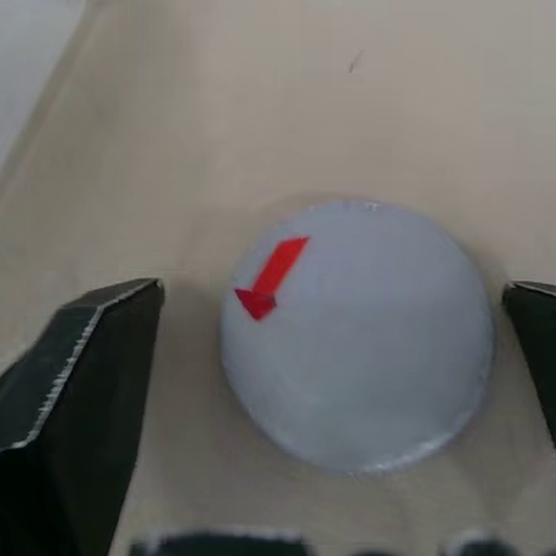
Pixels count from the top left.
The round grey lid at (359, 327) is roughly 0.045 m across.
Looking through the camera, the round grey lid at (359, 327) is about 0.090 m away.
